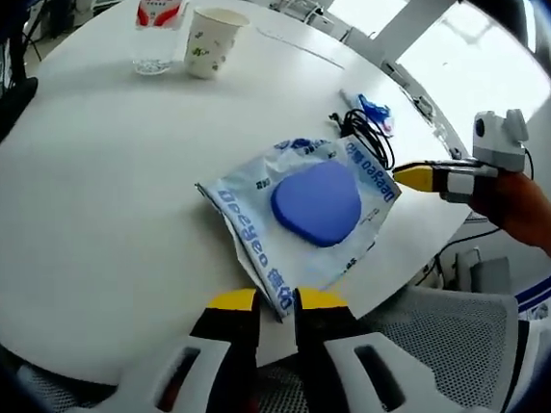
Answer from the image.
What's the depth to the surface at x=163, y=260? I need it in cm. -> approx. 10.8 cm
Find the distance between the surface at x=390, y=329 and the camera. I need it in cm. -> approx. 15.0 cm
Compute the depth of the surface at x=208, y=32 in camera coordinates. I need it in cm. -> approx. 13.5 cm
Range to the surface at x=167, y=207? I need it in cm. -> approx. 12.2 cm
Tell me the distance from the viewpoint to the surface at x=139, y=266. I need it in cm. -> approx. 9.8 cm
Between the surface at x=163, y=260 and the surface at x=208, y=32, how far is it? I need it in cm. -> approx. 20.4 cm
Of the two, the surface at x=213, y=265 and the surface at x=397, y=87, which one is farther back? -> the surface at x=397, y=87
